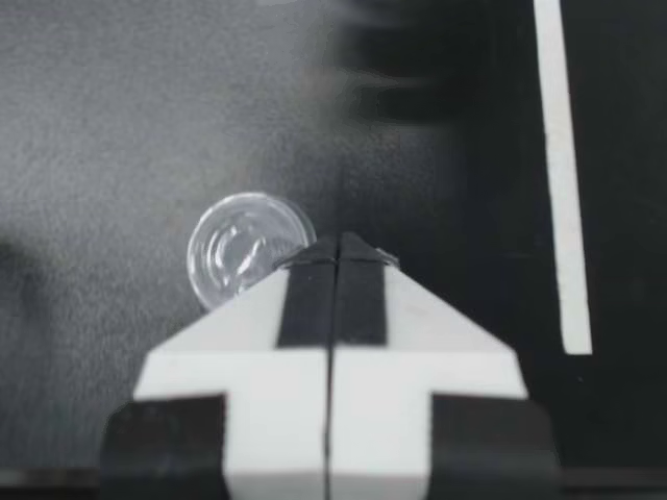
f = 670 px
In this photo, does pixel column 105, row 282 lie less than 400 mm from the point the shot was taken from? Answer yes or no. yes
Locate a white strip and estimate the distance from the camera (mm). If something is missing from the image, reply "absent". column 563, row 176, 242 mm
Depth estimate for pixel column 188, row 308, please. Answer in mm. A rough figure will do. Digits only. 258
